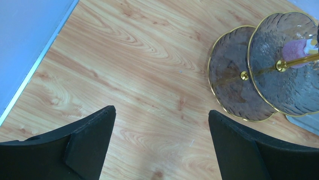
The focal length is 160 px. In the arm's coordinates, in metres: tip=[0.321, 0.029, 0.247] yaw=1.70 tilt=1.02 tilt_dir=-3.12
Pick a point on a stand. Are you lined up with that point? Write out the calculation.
Stand: pixel (240, 94)
Where the gripper would land if it went straight down: (144, 112)
Error right in the image ≈ 0.247 m
Error up in the image ≈ 0.052 m
Image right, in the arm's axes = (cos(yaw), sin(yaw)) = (cos(1.70), sin(1.70)) = (-0.129, 0.992)
Image up, in the arm's axes = (-sin(yaw), cos(yaw)) = (-0.992, -0.129)
Move = error right × image right + error up × image up = 0.247 × (-0.129, 0.992) + 0.052 × (-0.992, -0.129) = (-0.083, 0.238) m
Goal = tip + move = (0.321, 0.029) + (-0.083, 0.238) = (0.238, 0.267) m
Length of the move = √((-0.083)² + 0.238²) = 0.252 m
Lined up (within 0.02 m)? 0.252 ≥ 0.02, so no
